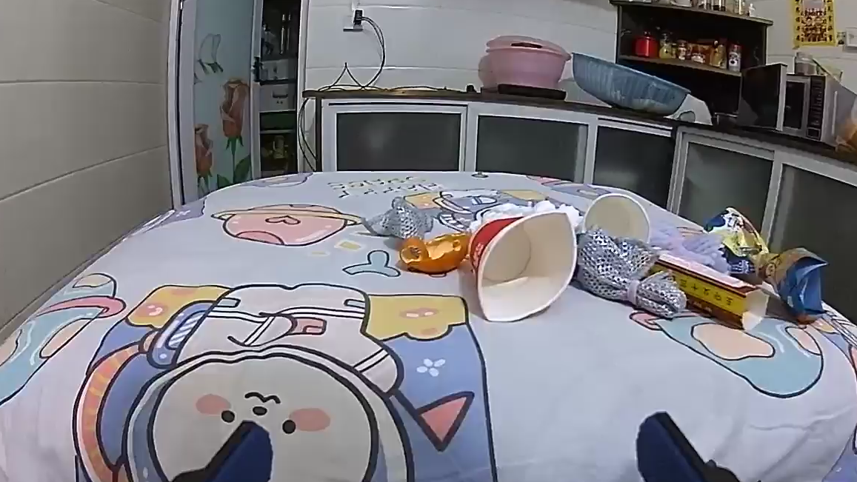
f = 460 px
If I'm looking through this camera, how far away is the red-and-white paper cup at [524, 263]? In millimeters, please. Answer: It's 325 millimeters away.
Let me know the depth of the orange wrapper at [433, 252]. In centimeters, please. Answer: Somewhere near 39.9 centimeters.
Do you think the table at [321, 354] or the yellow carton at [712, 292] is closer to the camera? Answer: The table, I think.
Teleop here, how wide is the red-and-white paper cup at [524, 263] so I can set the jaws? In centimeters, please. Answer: 6.8 centimeters, roughly.
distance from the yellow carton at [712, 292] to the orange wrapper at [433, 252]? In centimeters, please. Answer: Somewhere around 24.0 centimeters.
